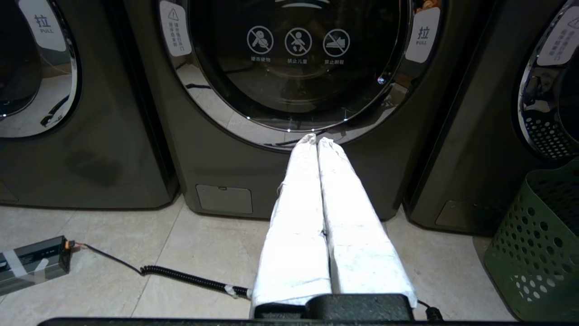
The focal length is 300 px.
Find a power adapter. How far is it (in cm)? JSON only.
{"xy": [31, 262], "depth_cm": 78.0}
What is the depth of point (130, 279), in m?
0.797
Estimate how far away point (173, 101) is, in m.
0.680
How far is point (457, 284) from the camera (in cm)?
80.8
